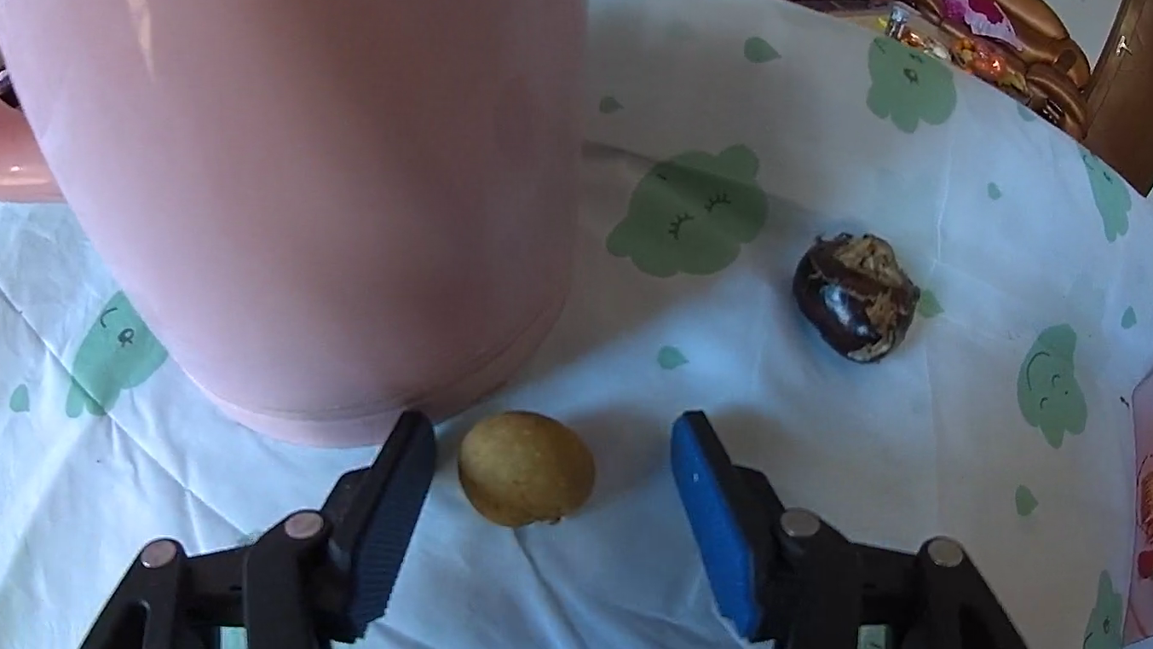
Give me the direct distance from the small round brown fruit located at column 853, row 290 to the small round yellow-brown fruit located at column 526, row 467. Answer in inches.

4 inches

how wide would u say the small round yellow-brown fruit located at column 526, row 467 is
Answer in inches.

1 inch

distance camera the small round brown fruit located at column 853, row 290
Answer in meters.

0.13 meters

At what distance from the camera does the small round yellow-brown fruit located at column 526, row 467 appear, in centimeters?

10 centimeters

